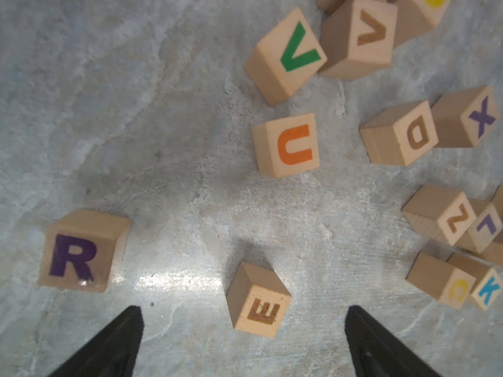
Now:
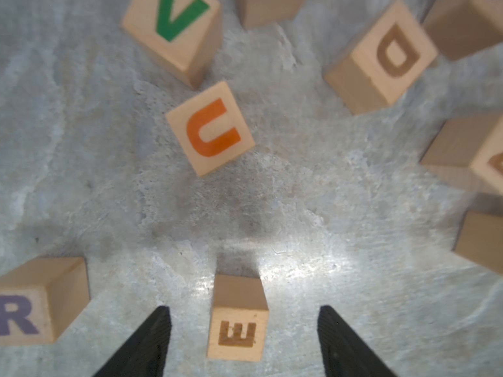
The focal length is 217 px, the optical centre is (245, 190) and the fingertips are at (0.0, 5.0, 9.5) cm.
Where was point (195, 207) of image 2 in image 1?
[241, 199]
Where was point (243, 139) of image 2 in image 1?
[313, 159]
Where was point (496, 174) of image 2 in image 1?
[449, 229]
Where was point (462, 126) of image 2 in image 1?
[433, 192]
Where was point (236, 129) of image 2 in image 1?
[311, 150]
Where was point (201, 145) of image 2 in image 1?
[284, 154]
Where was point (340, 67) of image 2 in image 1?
[378, 128]
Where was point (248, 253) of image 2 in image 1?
[271, 249]
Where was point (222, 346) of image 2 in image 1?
[249, 320]
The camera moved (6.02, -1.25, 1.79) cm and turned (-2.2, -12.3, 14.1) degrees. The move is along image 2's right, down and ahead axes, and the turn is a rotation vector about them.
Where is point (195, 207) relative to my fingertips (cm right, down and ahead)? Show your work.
Same point in image 1: (241, 199)
Lens distortion: small
Without the rotation = (241, 199) rotated by (2.2, 12.3, -14.1) degrees = (289, 186)
Disparity in x = 289 - 195 = 94 px
Pixels from centre = 289 - 245 = 44 px
Depth = (focal length × move right - pixels from centre × move ahead) / disparity = (217 × 6.02 - 44 × 1.79) / 94 = (1306.34 - 78.76) / 94 = 1227.58 / 94 = 13.1 cm
Right of the camera = (x - centre x) × depth / focal length = (195 - 245) × 13.1 / 217 = -3.0 cm
Down from the camera = (y - centre y) × depth / focal length = (207 - 190) × 13.1 / 217 = 1.0 cm
From the fingertips = (right, down, depth) - fingertips = (-3.0, 1.0, 13.1) - (0.0, 5.0, 9.5) = (-3.0, -4.0, 3.6) cm
Would the fingertips close on that exact spot? no
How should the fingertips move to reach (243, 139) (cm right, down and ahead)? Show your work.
Same point in image 1: (313, 159)
Lens distortion: small
Without the rotation = (313, 159) rotated by (2.2, 12.3, -14.1) degrees = (357, 124)
Disparity in x = 357 - 243 = 114 px
Pixels from centre = 357 - 245 = 112 px
Depth = (focal length × move right - pixels from centre × move ahead) / disparity = (217 × 6.02 - 112 × 1.79) / 114 = (1306.34 - 200.48) / 114 = 1105.86 / 114 = 9.7 cm
Right of the camera = (x - centre x) × depth / focal length = (243 - 245) × 9.7 / 217 = -0.1 cm
Down from the camera = (y - centre y) × depth / focal length = (139 - 190) × 9.7 / 217 = -2.3 cm
From the fingertips = (right, down, depth) - fingertips = (-0.1, -2.3, 9.7) - (0.0, 5.0, 9.5) = (-0.1, -7.3, 0.2) cm
Would the fingertips close on that exact spot? no
